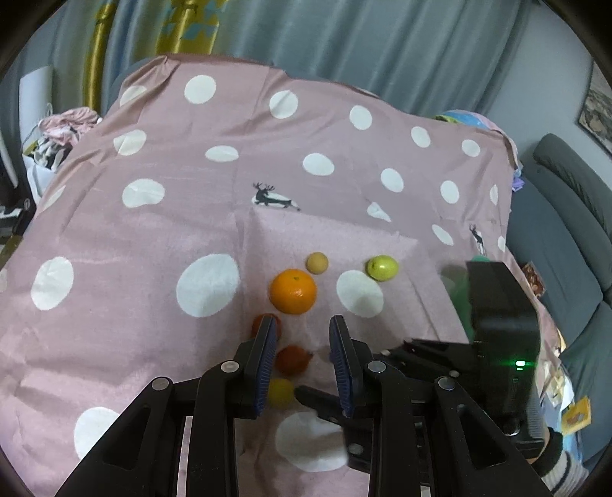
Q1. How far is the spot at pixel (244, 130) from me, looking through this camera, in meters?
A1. 0.444

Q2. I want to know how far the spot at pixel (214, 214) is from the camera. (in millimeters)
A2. 291

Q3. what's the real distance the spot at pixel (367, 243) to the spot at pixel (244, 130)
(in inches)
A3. 14.1

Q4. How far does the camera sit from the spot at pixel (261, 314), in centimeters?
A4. 22.3

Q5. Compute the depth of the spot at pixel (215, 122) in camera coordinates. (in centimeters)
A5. 41.4

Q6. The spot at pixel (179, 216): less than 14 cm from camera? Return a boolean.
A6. false

